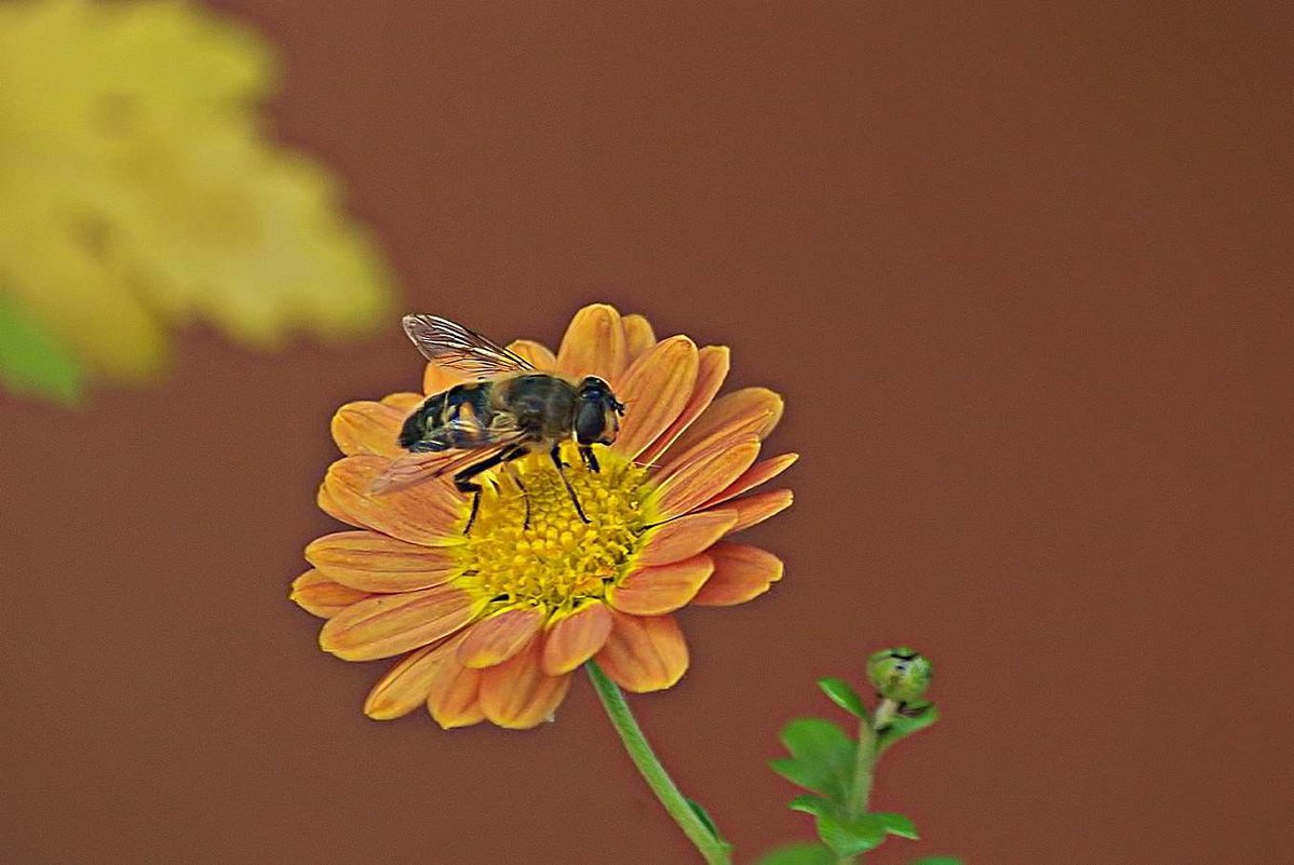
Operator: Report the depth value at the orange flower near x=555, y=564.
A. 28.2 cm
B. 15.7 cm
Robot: B
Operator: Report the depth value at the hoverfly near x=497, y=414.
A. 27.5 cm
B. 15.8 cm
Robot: B
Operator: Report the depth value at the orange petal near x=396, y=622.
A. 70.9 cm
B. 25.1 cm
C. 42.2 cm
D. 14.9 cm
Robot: D
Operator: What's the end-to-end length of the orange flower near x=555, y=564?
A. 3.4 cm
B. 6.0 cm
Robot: A
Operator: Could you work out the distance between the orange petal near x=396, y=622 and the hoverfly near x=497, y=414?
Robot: 1.7 cm
